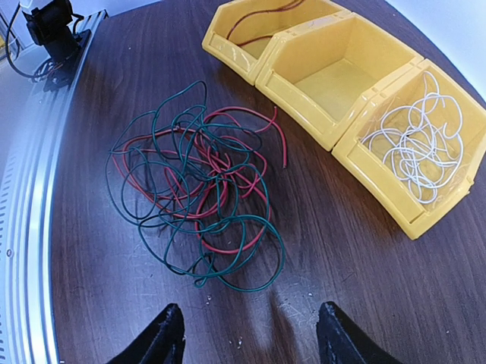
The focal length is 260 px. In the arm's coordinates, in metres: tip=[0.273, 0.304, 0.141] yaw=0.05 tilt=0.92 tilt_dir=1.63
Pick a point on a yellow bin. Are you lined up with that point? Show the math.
Yellow bin: at (324, 68)
Going straight down, the gripper lands at: (254, 314)
Error right in the picture ≈ 0.105 m
Error up in the picture ≈ 0.293 m
Picture right, in the arm's axes = (cos(yaw), sin(yaw)) = (cos(0.05), sin(0.05)) = (0.999, 0.050)
Picture up, in the arm's axes = (-sin(yaw), cos(yaw)) = (-0.050, 0.999)
Move = error right × picture right + error up × picture up = 0.105 × (0.999, 0.050) + 0.293 × (-0.050, 0.999) = (0.090, 0.298) m
New position = tip + move = (0.273, 0.304) + (0.090, 0.298) = (0.363, 0.602) m
Distance to move = √(0.090² + 0.298²) = 0.311 m
Lined up (within 0.02 m)? 0.311 ≥ 0.02, so no
